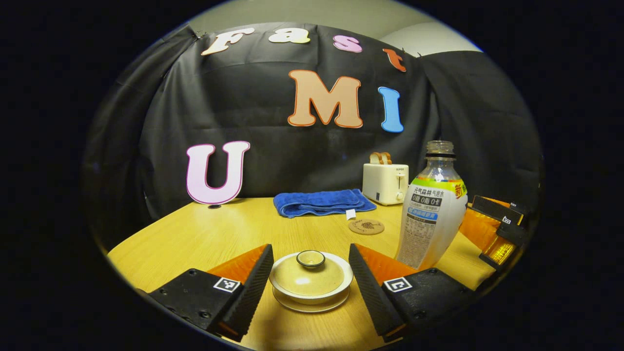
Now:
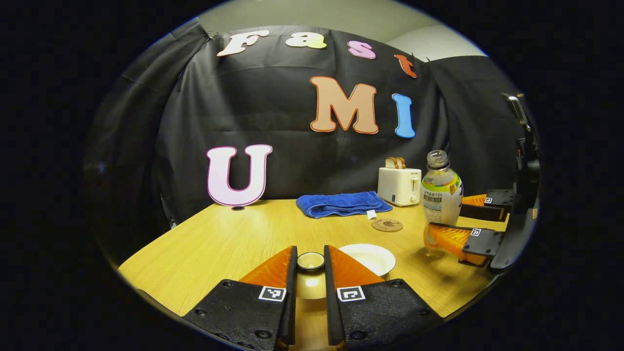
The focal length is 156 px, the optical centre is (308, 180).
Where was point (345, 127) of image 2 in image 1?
[325, 121]
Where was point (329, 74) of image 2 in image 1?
[310, 68]
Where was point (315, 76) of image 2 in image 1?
[294, 70]
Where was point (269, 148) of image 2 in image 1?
[247, 144]
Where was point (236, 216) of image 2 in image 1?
[212, 214]
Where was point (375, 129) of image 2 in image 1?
[359, 123]
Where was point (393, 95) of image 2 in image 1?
[379, 89]
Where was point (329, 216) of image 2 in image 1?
[303, 215]
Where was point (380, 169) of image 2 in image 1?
[364, 165]
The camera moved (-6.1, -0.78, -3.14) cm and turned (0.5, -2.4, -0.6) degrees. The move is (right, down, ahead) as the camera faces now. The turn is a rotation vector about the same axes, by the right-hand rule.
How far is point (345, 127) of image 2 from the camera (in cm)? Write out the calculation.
Same point in image 1: (325, 121)
Lens distortion: too large to triangulate
Depth: about 65.2 cm
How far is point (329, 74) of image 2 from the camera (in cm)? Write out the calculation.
Same point in image 1: (310, 68)
Lens distortion: too large to triangulate
Depth: about 59.6 cm
